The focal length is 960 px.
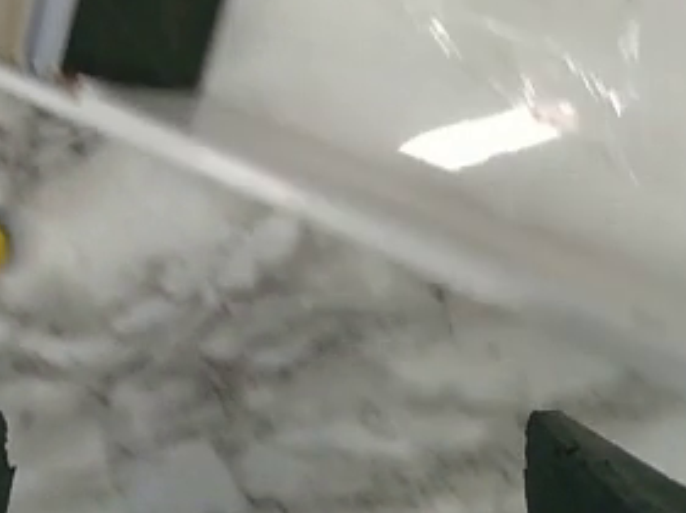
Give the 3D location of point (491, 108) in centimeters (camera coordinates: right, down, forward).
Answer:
(3.9, -3.8, 25.5)

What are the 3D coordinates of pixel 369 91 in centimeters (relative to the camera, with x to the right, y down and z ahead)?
(0.7, -4.5, 26.7)

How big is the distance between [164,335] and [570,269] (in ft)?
0.426

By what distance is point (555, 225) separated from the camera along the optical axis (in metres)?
0.252

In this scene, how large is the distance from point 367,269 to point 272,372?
45mm

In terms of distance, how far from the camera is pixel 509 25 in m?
0.251

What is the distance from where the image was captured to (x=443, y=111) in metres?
0.260

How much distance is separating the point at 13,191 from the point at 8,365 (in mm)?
61

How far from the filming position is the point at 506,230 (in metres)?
0.255

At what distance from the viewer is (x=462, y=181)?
0.260 metres

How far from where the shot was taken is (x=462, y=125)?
259 mm

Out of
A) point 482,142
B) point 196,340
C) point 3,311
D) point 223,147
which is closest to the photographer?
point 223,147

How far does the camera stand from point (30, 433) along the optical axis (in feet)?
1.078

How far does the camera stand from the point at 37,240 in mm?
318

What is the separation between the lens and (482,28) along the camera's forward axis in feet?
0.834

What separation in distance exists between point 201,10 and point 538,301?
0.441ft

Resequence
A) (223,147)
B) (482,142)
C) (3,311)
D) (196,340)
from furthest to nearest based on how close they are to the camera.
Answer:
(3,311), (196,340), (482,142), (223,147)

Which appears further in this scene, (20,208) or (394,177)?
(20,208)

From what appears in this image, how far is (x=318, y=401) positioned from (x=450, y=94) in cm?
9.8

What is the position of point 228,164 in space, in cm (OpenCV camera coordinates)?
(-2.6, -2.1, 22.0)

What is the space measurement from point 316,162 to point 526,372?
81 mm

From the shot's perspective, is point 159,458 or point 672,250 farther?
point 159,458

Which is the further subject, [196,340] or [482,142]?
[196,340]
